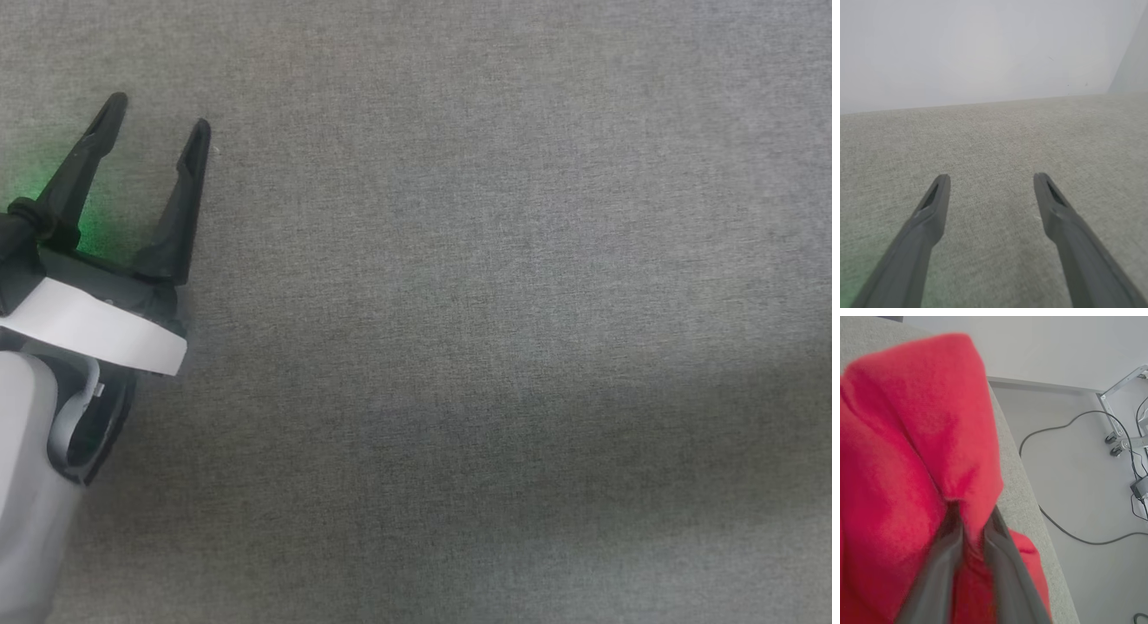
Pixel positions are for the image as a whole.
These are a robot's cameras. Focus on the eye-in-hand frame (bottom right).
Q1. which of the surface at (1130, 543) and the surface at (1018, 365) does the camera see from farther away
Format: JSON
A1. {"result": "surface at (1130, 543)"}

Q2. Can you estimate how far the surface at (1052, 393) is from the surface at (1130, 543), in mm? Format: JSON
A2. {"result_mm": 661}

Q3. Which is at a greater distance from the camera, the surface at (1103, 468) or the surface at (1136, 583)? Format: JSON
A3. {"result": "surface at (1103, 468)"}

Q4. How far from the camera would you say the surface at (1052, 393) is, in mm? Format: JSON
A4. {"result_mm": 922}

Q5. What's the depth to the surface at (1144, 544), in mm? Format: JSON
A5. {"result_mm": 880}

Q6. Give the depth of the surface at (1132, 402) relative to the camera. (in mm) Format: JSON
A6. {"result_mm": 1235}

Q7. How far is the surface at (1018, 365) away from the surface at (1132, 402), in mm? Format: JSON
A7. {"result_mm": 908}

